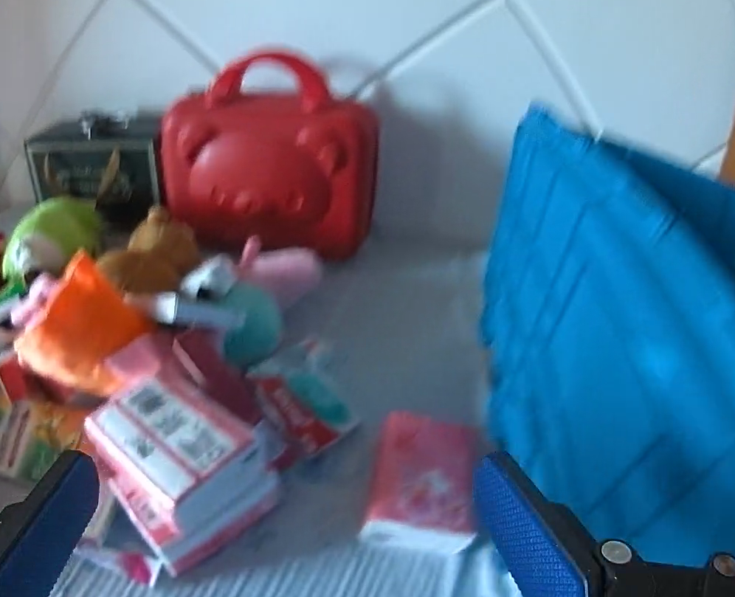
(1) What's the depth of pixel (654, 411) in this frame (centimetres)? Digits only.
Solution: 16
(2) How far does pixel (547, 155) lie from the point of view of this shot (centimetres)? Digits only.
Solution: 32
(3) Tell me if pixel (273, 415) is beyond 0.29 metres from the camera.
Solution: Yes.
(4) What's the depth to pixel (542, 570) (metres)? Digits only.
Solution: 0.08
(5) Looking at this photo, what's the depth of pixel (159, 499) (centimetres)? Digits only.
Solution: 26
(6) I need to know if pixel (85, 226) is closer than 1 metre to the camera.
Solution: Yes.
